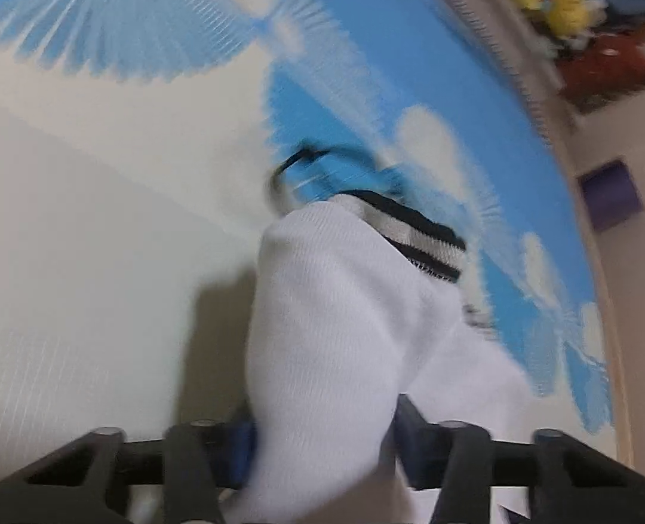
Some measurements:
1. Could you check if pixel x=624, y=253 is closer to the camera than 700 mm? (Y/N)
N
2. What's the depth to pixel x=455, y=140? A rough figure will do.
Its depth is about 565 mm.
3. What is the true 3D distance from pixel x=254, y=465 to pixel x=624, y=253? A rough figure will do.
Around 1490 mm, point to point.
